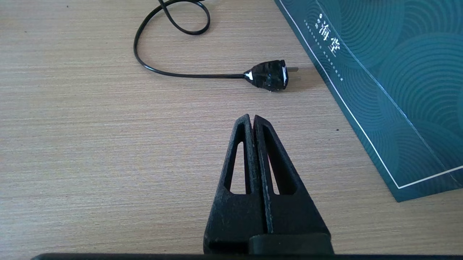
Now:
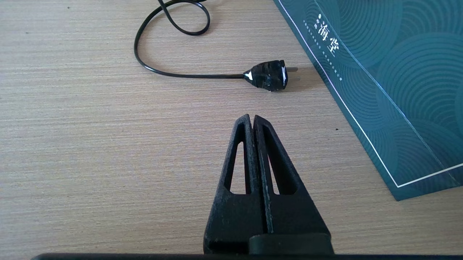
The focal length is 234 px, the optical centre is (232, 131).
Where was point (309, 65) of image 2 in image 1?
[310, 65]
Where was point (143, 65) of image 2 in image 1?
[143, 64]
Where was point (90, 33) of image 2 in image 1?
[90, 32]
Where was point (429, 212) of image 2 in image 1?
[430, 213]
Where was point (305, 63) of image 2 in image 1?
[306, 63]
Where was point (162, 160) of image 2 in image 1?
[162, 161]
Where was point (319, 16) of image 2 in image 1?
[320, 15]
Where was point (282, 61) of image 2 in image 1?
[282, 61]
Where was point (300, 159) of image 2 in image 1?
[300, 160]
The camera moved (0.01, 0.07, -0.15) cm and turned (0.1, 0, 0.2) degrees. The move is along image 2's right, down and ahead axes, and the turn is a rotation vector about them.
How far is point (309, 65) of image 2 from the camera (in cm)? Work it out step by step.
Same point in image 1: (310, 65)
Lens distortion: small
Without the rotation = (310, 65) rotated by (-0.1, 0, -0.2) degrees = (310, 65)
Parallax in x = 310 − 309 = 1 px, too small to triangulate
Depth by eye ≈ 26.5 cm
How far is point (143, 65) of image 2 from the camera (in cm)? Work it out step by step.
Same point in image 1: (143, 64)
Lens distortion: small
Without the rotation = (143, 64) rotated by (-0.1, 0, -0.2) degrees = (143, 65)
Parallax in x = 143 − 143 = 0 px, too small to triangulate
Depth by eye ≈ 24.7 cm
